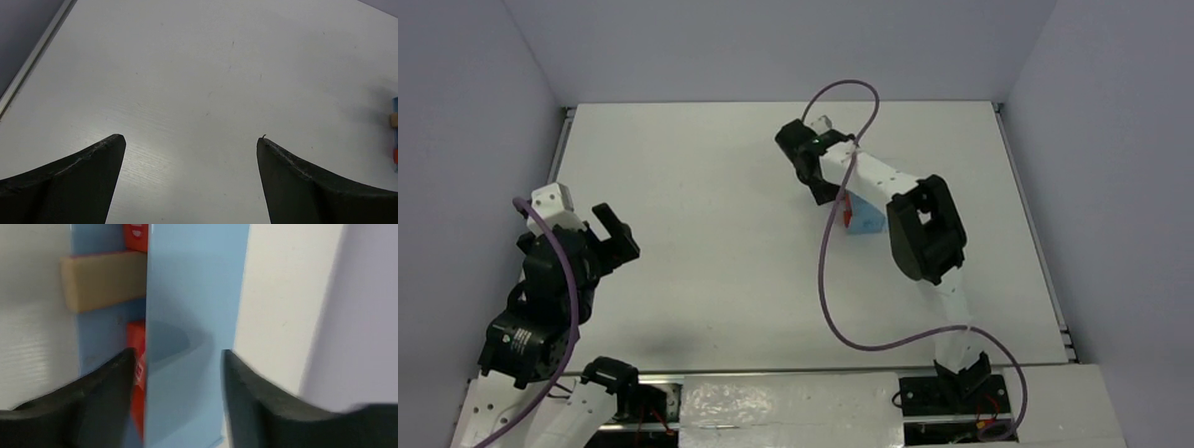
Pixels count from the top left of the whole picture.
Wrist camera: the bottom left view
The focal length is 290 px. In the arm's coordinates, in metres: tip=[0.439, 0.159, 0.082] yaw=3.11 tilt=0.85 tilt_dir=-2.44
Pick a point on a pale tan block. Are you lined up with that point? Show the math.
Pale tan block: pixel (103, 282)
Spot straight below the gripper: (177, 355)
Gap right in the picture ≈ -0.019 m
Gap up in the picture ≈ 0.035 m
Picture right, in the arm's axes = (cos(yaw), sin(yaw)) = (cos(3.11), sin(3.11)) = (-1.000, 0.032)
Picture up, in the arm's axes = (-sin(yaw), cos(yaw)) = (-0.032, -1.000)
Move = gap right * picture right + gap up * picture up = -0.019 * (-1.000, 0.032) + 0.035 * (-0.032, -1.000) = (0.018, -0.036) m
Goal = tip + move = (0.439, 0.159) + (0.018, -0.036) = (0.457, 0.123) m
Length of the move = sqrt(0.018^2 + (-0.036)^2) = 0.040 m
Lined up (within 0.02 m)? 0.040 >= 0.02, so no
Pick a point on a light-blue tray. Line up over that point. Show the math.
Light-blue tray: pixel (193, 277)
Spot straight below the gripper: (177, 355)
Gap right in the picture ≈ 0.002 m
Gap up in the picture ≈ 0.042 m
Picture right, in the arm's axes = (cos(yaw), sin(yaw)) = (cos(3.11), sin(3.11)) = (-1.000, 0.032)
Picture up, in the arm's axes = (-sin(yaw), cos(yaw)) = (-0.032, -1.000)
Move = gap right * picture right + gap up * picture up = 0.002 * (-1.000, 0.032) + 0.042 * (-0.032, -1.000) = (-0.003, -0.042) m
Goal = tip + move = (0.439, 0.159) + (-0.003, -0.042) = (0.436, 0.117) m
Length of the move = sqrt((-0.003)^2 + (-0.042)^2) = 0.042 m
Lined up already (within 0.02 m)? 0.042 >= 0.02, so no
